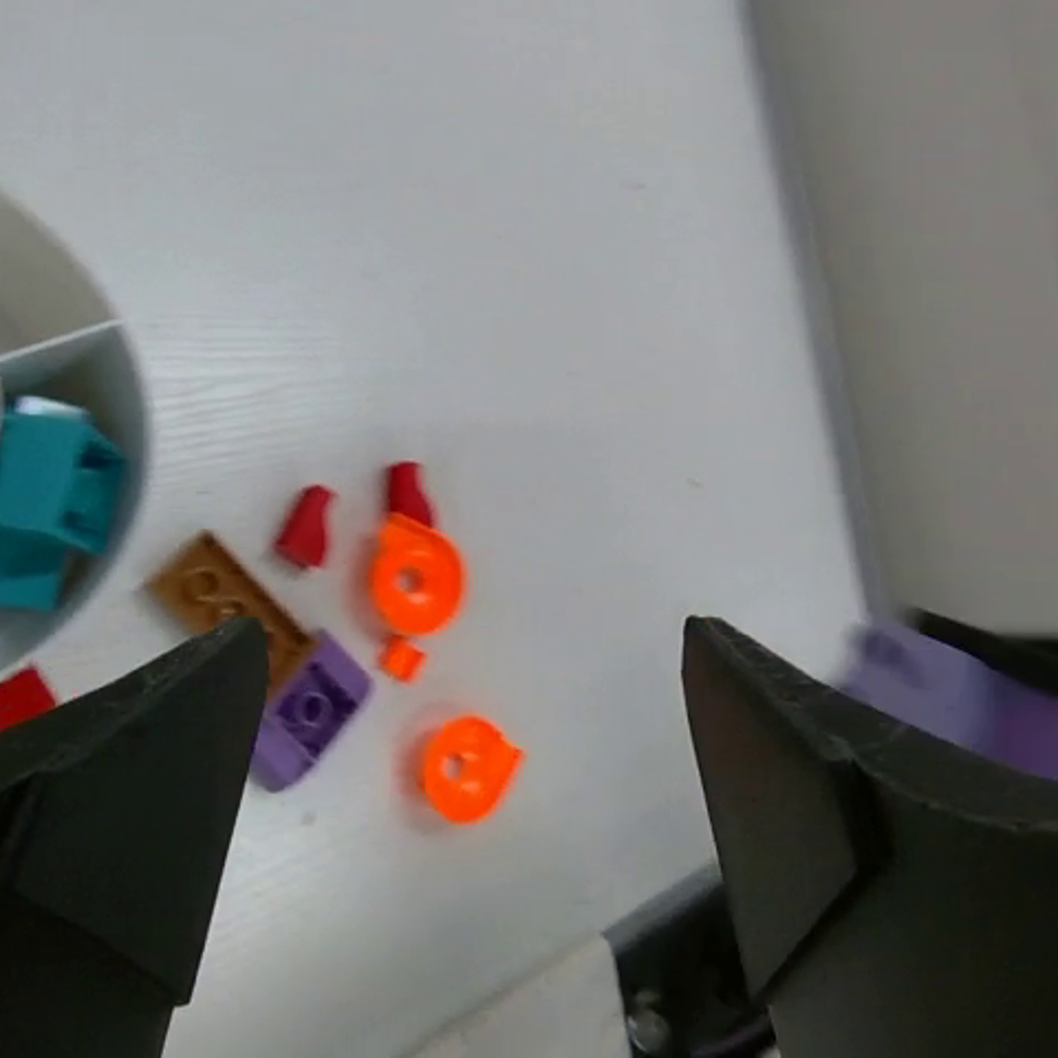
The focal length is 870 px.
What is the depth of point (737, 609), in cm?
55.5
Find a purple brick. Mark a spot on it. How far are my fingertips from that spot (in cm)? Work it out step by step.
Where the fingertips would meet: at (468, 635), depth ≈ 14.9 cm
Purple brick: at (307, 715), depth ≈ 35.2 cm
Forward = object depth - fingertip depth = 35.2 - 14.9 = 20.3 cm
Right of the fingertips ≈ -7.4 cm
Down from the fingertips ≈ 5.5 cm
Distance = sqrt(forward^2 + right^2 + down^2) = sqrt(20.3^2 + (-7.4)^2 + 5.5^2) = 22.3 cm
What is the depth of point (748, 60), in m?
0.64
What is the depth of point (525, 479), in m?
0.46
